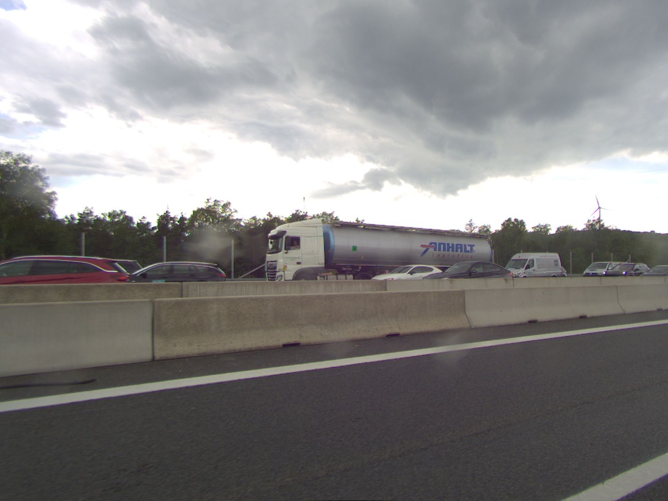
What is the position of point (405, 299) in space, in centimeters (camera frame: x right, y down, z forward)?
(140, 91, 797)

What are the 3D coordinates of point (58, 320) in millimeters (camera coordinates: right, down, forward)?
(-3467, 851, 5373)

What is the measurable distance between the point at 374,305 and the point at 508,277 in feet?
33.1

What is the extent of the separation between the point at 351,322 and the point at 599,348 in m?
4.15

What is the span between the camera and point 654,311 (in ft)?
37.8

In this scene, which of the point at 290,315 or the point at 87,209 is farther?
the point at 87,209

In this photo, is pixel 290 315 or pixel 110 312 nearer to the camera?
pixel 110 312

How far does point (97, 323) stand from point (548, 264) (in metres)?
34.1

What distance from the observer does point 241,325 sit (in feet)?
21.3

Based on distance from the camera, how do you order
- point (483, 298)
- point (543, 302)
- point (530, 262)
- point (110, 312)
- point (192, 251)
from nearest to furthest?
point (110, 312), point (483, 298), point (543, 302), point (530, 262), point (192, 251)

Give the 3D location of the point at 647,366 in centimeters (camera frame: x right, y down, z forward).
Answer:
(433, 154, 543)

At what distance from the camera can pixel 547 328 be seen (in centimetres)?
821

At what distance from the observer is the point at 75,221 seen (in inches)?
3148

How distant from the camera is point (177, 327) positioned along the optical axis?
6.04 meters

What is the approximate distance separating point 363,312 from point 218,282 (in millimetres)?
4684

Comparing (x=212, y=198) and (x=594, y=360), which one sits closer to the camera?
(x=594, y=360)

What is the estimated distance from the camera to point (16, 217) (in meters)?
50.5

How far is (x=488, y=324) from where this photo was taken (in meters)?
8.76

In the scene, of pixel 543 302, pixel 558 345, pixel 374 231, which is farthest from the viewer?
pixel 374 231

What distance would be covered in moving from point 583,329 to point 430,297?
11.1 feet

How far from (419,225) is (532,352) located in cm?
2043

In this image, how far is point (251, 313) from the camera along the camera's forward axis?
653 cm

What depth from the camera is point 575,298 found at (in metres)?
10.5
